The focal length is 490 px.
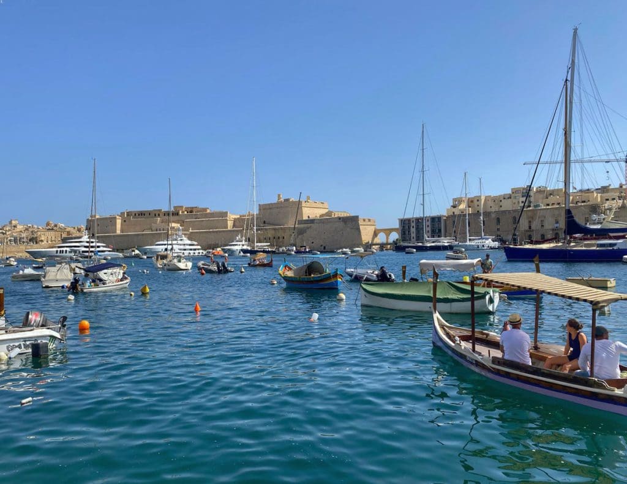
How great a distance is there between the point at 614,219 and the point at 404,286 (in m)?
67.2

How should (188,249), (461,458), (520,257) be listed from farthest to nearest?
1. (188,249)
2. (520,257)
3. (461,458)

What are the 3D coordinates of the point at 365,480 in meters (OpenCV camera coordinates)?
(0.53, 2.41, 4.95)

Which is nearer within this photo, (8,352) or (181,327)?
(8,352)

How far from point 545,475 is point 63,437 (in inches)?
223

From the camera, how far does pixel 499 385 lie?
8000 mm

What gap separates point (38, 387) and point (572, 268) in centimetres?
3599

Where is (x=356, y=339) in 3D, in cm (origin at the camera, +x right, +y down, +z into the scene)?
(109, 248, 1241)

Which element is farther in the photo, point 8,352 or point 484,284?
point 484,284

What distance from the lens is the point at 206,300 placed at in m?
22.4

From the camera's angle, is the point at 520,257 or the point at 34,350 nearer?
the point at 34,350

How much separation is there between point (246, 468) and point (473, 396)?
4.04m

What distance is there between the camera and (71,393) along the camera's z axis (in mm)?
8141

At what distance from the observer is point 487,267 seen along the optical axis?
2158cm

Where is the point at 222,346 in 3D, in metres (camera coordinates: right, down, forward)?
(-2.19, 2.50, 11.79)

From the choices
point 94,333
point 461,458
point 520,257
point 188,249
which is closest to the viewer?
point 461,458

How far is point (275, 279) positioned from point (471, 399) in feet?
86.4

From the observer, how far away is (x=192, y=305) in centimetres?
2059

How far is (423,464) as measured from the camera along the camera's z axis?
17.5 ft

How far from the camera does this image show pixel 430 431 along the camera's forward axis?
6.25 meters

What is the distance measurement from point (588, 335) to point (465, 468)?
8925mm

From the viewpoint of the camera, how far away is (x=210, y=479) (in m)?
5.00

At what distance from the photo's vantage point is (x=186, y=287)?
98.2ft
